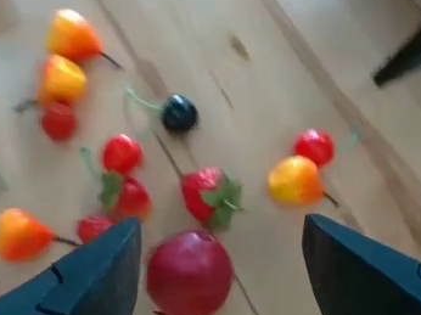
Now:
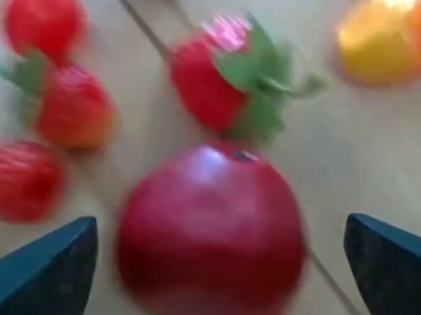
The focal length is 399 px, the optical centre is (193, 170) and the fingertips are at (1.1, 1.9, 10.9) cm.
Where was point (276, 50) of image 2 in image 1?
[230, 189]
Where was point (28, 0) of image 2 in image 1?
[115, 148]
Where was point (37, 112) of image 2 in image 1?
[113, 202]
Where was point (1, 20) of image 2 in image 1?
[101, 154]
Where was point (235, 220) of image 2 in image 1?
[200, 266]
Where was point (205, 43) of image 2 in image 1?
[197, 180]
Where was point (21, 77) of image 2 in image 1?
[107, 184]
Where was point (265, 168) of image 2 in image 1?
[216, 244]
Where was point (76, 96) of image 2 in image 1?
[133, 196]
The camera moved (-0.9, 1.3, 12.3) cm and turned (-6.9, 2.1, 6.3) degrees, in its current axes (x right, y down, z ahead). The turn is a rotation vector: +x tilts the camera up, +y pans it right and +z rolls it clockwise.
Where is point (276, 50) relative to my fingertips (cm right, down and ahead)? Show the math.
Match in image 1: (230, 189)
Lens distortion: small
Corrected for the turn = (230, 189) rotated by (6.9, -2.1, -6.3) degrees = (215, 138)
Parallax in y = 138 - 50 = 88 px
Pixels from centre = 138 - 170 = -32 px
Depth = (focal length × move down - pixels from centre × move ahead) / parallax = (399 × 1.3 - (-32) × 12.3) / 88 = (518.7 - (-393.6)) / 88 = 912.3 / 88 = 10.4 cm
Right of the camera = (x - centre x) × depth / focal length = (276 - 193) × 10.4 / 399 = 2.2 cm
Down from the camera = (y - centre y) × depth / focal length = (50 - 170) × 10.4 / 399 = -3.1 cm
Offset = (right, down, depth) - fingertips = (2.2, -3.1, 10.4) - (1.1, 1.9, 10.9) = (1.1, -5.0, -0.5) cm
Between the fingers? no
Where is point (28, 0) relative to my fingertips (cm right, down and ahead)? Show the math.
Match in image 1: (115, 148)
Lens distortion: small
Corrected for the turn = (115, 148) rotated by (6.9, -2.1, -6.3) degrees = (94, 109)
Parallax in y = 109 - 0 = 109 px
Pixels from centre = 109 - 170 = -61 px
Depth = (focal length × move down - pixels from centre × move ahead) / parallax = (399 × 1.3 - (-61) × 12.3) / 109 = (518.7 - (-750.3)) / 109 = 1269 / 109 = 11.6 cm
Right of the camera = (x - centre x) × depth / focal length = (28 - 193) × 11.6 / 399 = -4.8 cm
Down from the camera = (y - centre y) × depth / focal length = (0 - 170) × 11.6 / 399 = -4.9 cm
Offset = (right, down, depth) - fingertips = (-4.8, -4.9, 11.6) - (1.1, 1.9, 10.9) = (-5.9, -6.8, 0.7) cm
Between the fingers? no
